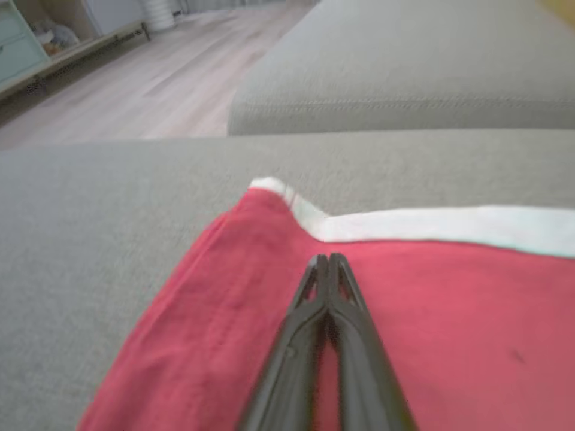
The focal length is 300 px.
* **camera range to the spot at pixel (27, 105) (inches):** 75.7
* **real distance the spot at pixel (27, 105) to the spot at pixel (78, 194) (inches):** 89.0
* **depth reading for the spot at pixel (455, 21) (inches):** 17.5
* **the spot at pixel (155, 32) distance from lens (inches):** 110.8
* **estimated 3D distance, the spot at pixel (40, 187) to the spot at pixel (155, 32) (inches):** 123.5
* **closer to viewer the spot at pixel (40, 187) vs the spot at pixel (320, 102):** spot at pixel (40, 187)
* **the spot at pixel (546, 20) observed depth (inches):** 17.2
